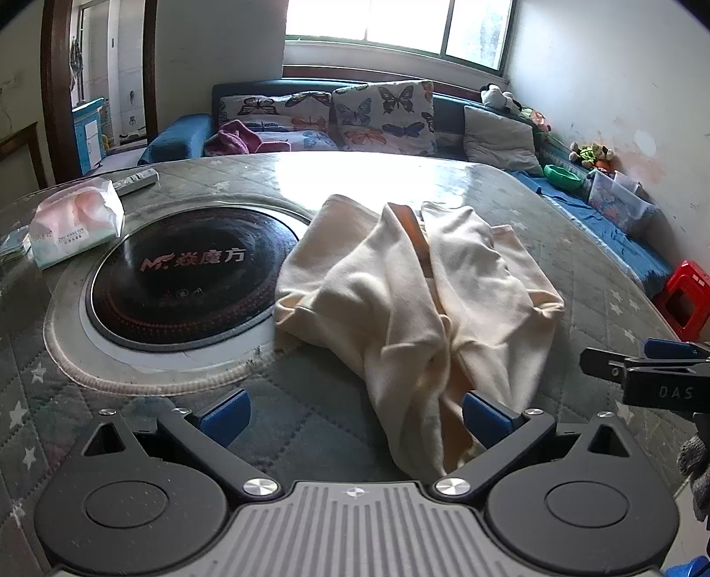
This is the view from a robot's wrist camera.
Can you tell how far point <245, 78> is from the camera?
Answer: About 61.5 inches.
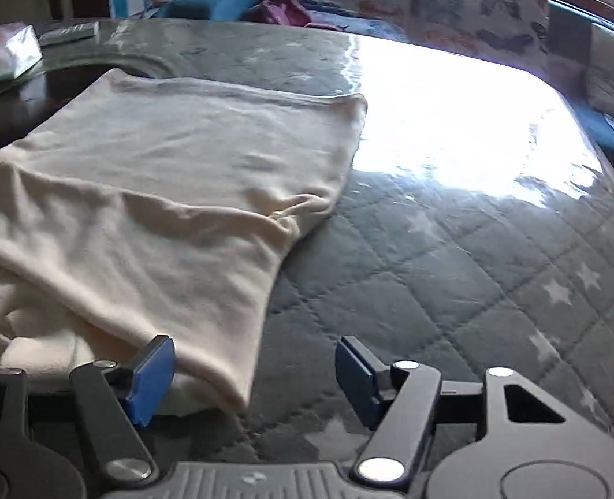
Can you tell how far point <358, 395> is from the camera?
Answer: About 4.4 inches.
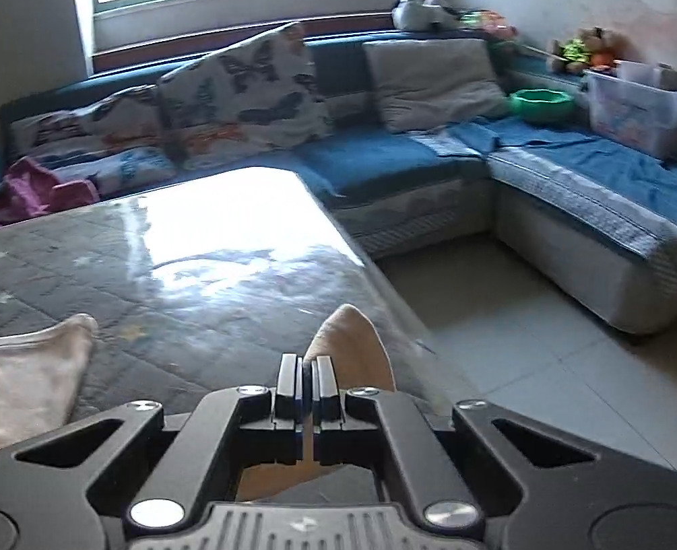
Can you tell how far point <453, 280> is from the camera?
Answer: About 64.4 inches.
